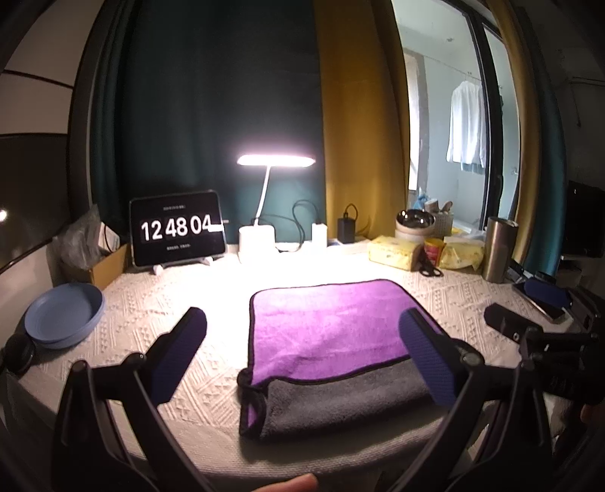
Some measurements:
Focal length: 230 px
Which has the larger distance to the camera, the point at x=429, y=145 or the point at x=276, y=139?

point at x=429, y=145

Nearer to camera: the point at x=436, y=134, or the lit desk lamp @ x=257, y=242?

lit desk lamp @ x=257, y=242

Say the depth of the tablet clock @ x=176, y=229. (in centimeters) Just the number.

52.8

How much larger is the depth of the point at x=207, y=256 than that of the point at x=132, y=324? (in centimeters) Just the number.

26.0

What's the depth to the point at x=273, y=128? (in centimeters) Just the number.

55.2

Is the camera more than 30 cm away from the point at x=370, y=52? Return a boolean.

true

